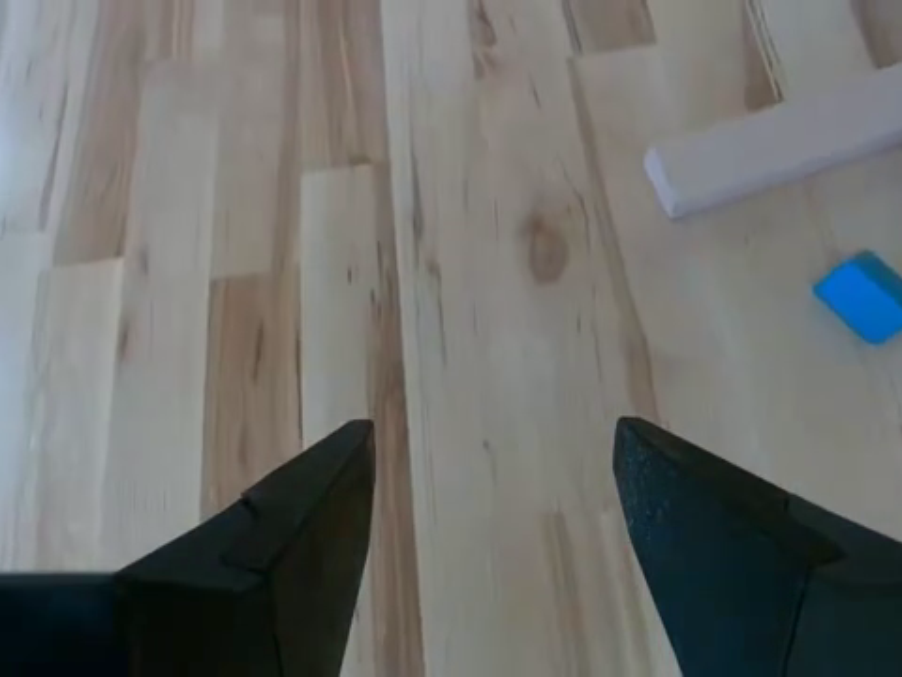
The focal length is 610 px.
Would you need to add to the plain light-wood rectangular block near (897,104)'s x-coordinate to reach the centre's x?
No
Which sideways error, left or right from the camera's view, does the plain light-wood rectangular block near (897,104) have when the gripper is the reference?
Right
